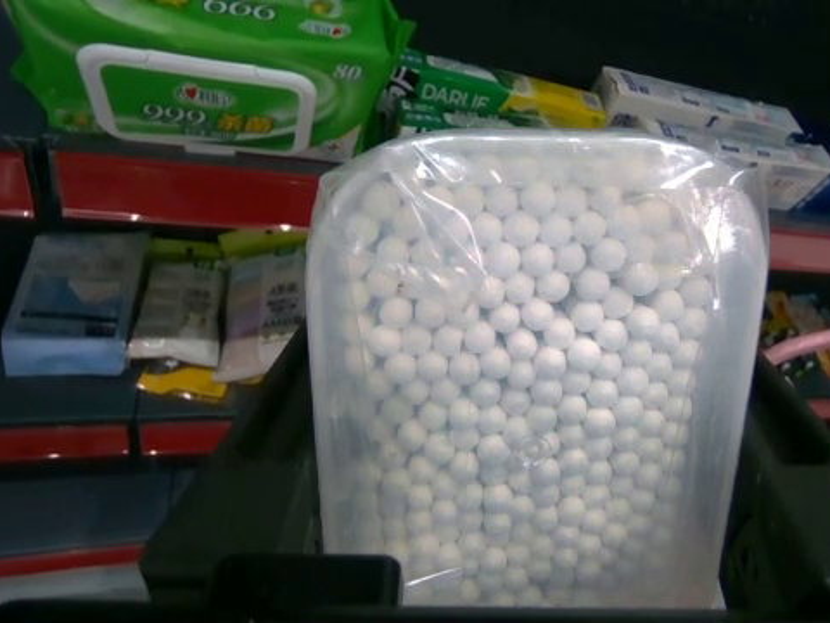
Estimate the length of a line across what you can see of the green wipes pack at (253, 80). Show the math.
True span ≈ 22.0 cm
Edge pixels: (19, 80), (386, 80)
Apparent span = 386 - 19 = 367 px
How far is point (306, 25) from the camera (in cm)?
30.5
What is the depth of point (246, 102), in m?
0.316
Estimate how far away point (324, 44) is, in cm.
30.2
